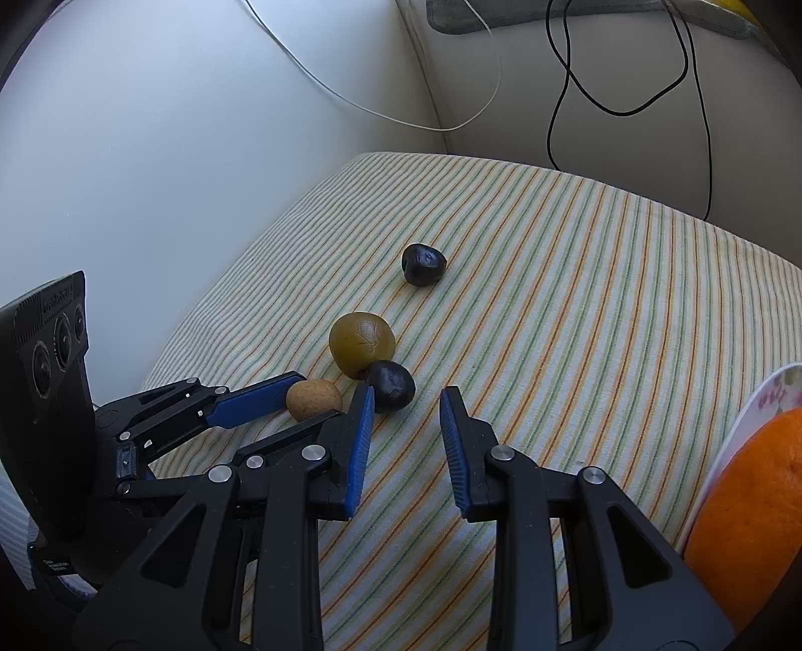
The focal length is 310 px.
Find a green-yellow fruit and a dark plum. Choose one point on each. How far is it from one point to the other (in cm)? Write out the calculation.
Green-yellow fruit: at (362, 343), depth: about 14.0 cm
Dark plum: at (391, 386), depth: about 12.8 cm
Difference across the image: about 2.2 cm
Depth difference = 14.0 - 12.8 = 1.2 cm
Straight-line distance = sqrt(difference across the image^2 + depth difference^2) = sqrt(2.2^2 + 1.2^2) = 2.5 cm
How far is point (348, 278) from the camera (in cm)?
20.3
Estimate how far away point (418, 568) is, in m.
0.090
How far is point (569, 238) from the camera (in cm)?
16.1
